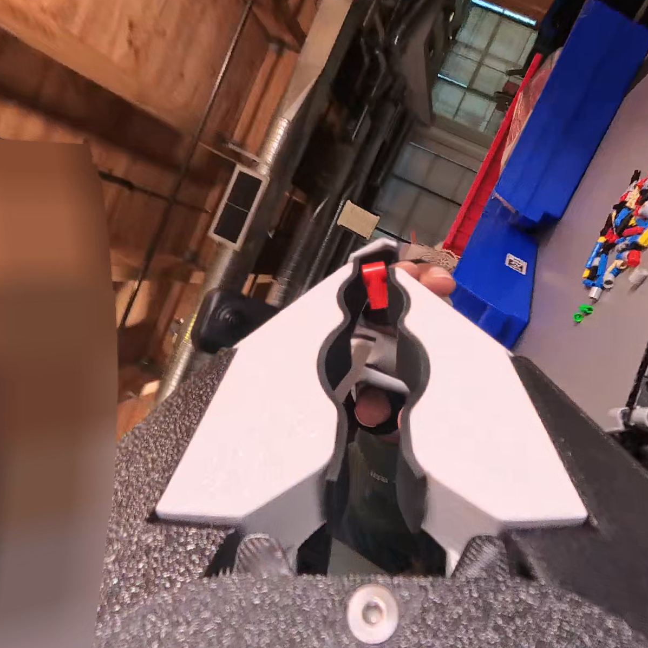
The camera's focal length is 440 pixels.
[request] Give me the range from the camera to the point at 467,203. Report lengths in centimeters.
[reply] Maybe 83.8 cm.
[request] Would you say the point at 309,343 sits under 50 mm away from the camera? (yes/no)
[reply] no
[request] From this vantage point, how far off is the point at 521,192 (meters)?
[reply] It's 0.574 m away.
